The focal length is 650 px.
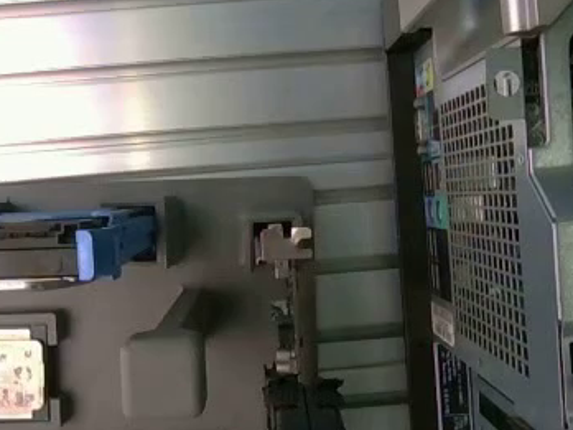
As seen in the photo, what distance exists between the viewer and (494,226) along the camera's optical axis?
259mm

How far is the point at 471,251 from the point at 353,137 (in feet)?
0.364

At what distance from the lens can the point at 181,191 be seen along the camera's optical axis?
0.365 metres

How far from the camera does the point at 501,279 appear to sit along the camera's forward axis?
25.5 centimetres

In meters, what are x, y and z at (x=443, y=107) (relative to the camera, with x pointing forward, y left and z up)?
(0.312, -0.075, 0.051)

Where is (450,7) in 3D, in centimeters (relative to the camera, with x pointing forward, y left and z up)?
(27.4, -6.9, 8.7)

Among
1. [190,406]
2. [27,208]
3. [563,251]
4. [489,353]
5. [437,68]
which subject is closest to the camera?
[563,251]

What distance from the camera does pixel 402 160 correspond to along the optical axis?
354mm

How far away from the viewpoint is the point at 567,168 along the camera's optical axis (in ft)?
0.725

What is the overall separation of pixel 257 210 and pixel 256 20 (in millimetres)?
107

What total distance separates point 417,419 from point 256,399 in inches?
3.57

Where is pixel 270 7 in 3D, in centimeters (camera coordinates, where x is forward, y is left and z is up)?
(36.6, 0.9, 11.8)

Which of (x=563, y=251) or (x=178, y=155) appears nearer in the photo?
(x=563, y=251)

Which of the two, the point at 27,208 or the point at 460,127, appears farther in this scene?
the point at 27,208

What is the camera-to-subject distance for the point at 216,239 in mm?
366

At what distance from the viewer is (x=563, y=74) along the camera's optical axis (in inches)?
8.72

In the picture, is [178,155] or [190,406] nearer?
[190,406]

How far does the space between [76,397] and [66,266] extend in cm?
17.7

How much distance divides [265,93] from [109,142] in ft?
0.307

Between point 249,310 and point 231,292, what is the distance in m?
0.015

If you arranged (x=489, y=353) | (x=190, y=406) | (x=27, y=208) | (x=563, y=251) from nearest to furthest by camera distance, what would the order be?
1. (x=563, y=251)
2. (x=190, y=406)
3. (x=489, y=353)
4. (x=27, y=208)

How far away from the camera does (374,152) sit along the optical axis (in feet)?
1.222

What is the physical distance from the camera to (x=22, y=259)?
21.4 centimetres
